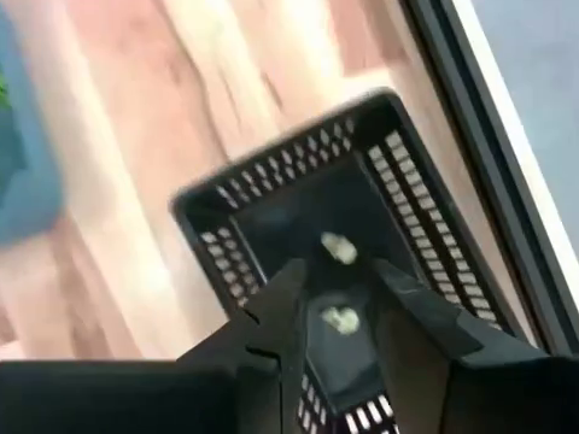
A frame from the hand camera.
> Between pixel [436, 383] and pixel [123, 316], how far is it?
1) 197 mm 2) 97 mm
1
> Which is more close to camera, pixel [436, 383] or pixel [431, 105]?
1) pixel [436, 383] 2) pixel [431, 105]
1
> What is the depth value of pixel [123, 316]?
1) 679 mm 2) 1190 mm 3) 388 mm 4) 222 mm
4
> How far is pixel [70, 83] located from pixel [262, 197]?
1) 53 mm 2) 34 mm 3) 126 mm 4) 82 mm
3
